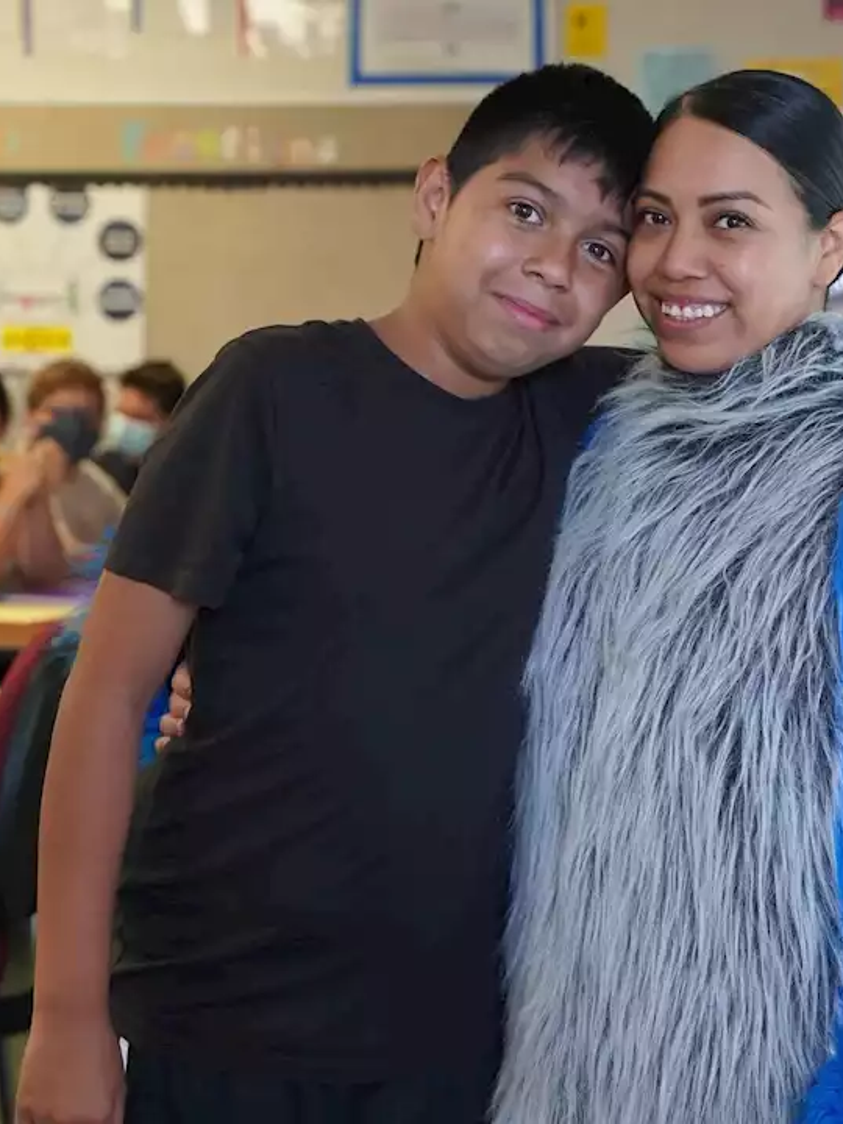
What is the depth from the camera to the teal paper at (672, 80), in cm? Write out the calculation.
Opposite edges: (641, 96), (711, 50)
Actual size across the line of sight ~ 21.5 cm
Size in pixels = sqrt((711 - 641)**2 + (96 - 50)**2) = 84 px
Focal length ~ 1820 px
Distance = focal length * actual size / size in pixels = 1820 * 21.5 / 84 = 465.8 cm
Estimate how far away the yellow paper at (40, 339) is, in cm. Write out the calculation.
Opposite edges: (0, 339), (73, 339)
Actual size across the line of sight ~ 20.2 cm
Size in pixels = 73 - 0 = 73 px
Distance = focal length * actual size / size in pixels = 1820 * 20.2 / 73 = 503.6 cm
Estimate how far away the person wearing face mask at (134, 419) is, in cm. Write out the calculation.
Opposite edges: (166, 360), (105, 472)
Actual size across the line of sight ~ 32.6 cm
Size in pixels = sqrt((166 - 105)**2 + (472 - 360)**2) = 128 px
Distance = focal length * actual size / size in pixels = 1820 * 32.6 / 128 = 463.5 cm
